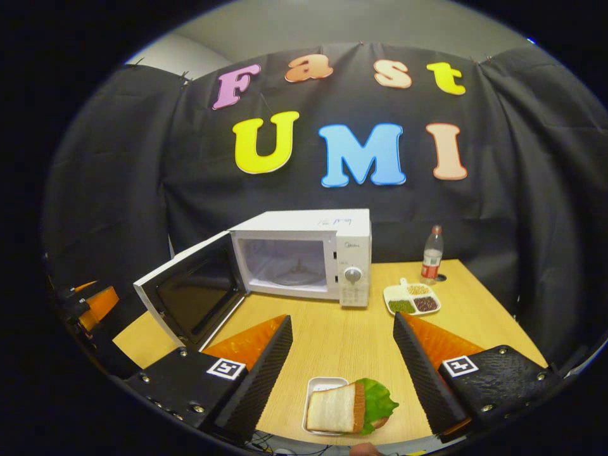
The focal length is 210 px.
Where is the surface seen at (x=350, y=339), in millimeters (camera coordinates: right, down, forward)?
(93, 285, 384)

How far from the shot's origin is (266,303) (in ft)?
1.847

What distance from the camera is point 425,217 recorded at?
71.0 centimetres

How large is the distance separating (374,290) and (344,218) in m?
0.274

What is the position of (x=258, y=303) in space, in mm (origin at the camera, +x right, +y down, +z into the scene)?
(-144, 254, 565)

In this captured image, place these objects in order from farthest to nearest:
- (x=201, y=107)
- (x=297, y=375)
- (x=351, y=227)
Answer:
(x=201, y=107) → (x=351, y=227) → (x=297, y=375)

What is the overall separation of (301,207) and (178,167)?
29.65 inches

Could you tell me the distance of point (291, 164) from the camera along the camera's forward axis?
2.620ft

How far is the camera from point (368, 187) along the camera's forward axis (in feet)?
2.455

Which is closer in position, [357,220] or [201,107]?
[357,220]

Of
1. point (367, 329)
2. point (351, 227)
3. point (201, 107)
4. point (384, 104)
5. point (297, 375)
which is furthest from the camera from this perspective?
point (201, 107)

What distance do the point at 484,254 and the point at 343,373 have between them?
0.838m

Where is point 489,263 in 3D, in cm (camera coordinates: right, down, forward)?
(83.0, 18.6, 62.1)

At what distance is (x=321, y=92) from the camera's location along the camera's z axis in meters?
0.702

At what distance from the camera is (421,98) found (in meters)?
0.604

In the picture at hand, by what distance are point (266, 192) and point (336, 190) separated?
0.297 m

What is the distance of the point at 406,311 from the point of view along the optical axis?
0.432 m

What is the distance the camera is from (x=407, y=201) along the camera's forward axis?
0.719m

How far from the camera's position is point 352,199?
774 millimetres

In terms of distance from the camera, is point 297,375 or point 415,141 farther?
point 415,141

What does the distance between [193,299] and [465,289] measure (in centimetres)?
75.7

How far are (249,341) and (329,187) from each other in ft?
2.432

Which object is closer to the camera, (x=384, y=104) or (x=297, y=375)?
(x=297, y=375)
